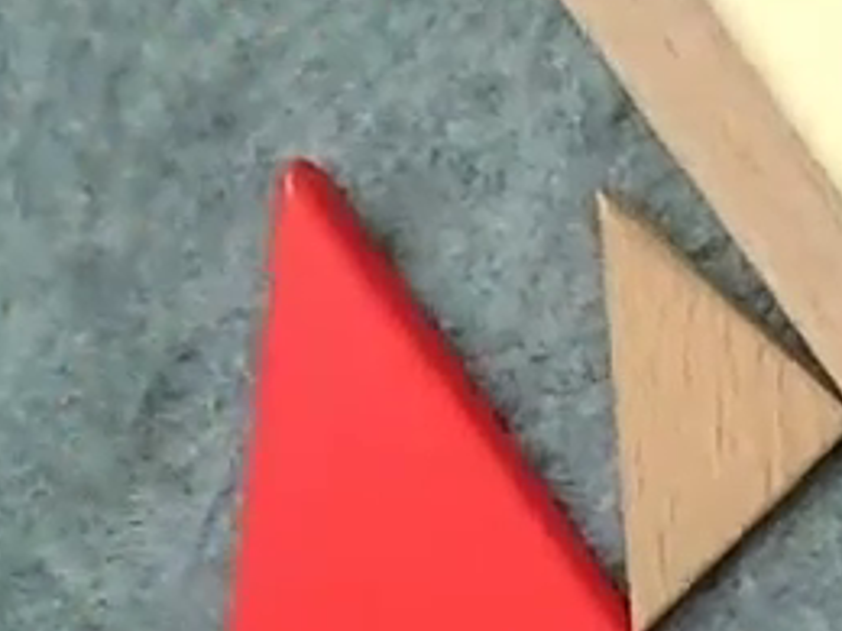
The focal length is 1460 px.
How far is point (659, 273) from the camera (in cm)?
14.5
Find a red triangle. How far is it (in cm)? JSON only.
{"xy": [396, 529], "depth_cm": 15.7}
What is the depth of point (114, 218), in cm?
15.5
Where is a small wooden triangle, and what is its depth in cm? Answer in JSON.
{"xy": [704, 396], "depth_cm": 14.9}
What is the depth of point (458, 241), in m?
0.154
